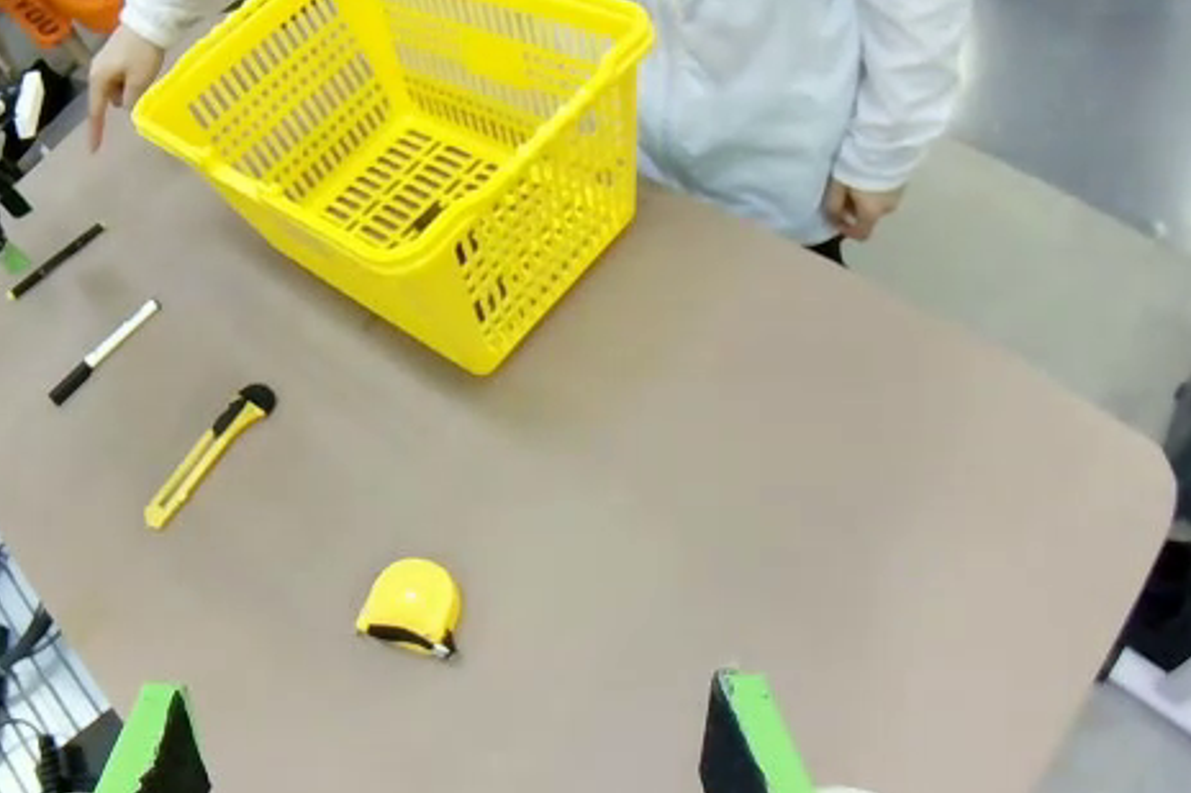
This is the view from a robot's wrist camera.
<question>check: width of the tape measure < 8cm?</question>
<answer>Yes.</answer>
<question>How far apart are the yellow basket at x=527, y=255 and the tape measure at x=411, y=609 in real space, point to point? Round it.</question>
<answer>24cm.</answer>
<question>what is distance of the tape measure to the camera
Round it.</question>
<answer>59cm.</answer>
